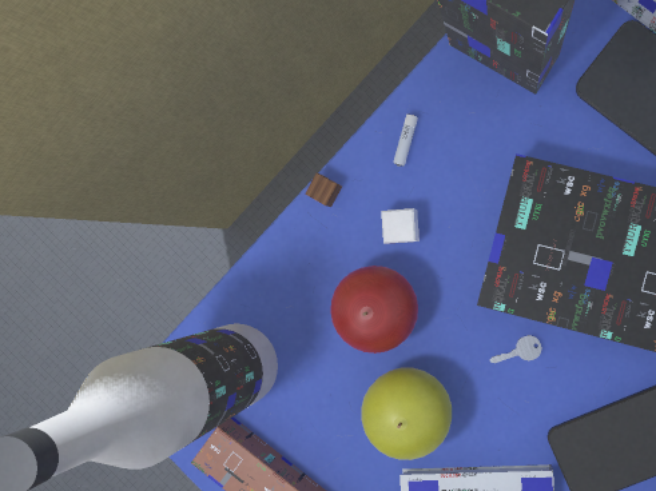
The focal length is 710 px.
- The bottle at column 139, row 407 — depth? Tell me briefly.
- Estimated at 446 mm.
- i need the depth for the book at column 611, row 258
Tell me briefly.
- I'd say 547 mm.
- Let me know the depth of the phone at column 641, row 435. Tell me briefly.
- Maybe 564 mm.
- which one closer to camera, the surface at column 155, row 431 or the surface at column 573, row 272? Tell me briefly.
- The surface at column 155, row 431 is closer to the camera.
- Is the surface at column 309, row 274 set back farther from the camera than the surface at column 580, row 288? Answer yes or no.
- Yes.
- Report the depth difference of the surface at column 299, row 88 with respect to the surface at column 621, row 34. Tell me briefly.
- Roughly 659 mm farther from the camera.
- I need the actual distance from the bottle at column 139, row 407 to the book at column 611, row 258, not the on-screen one. Tell me briefly.
- ~367 mm
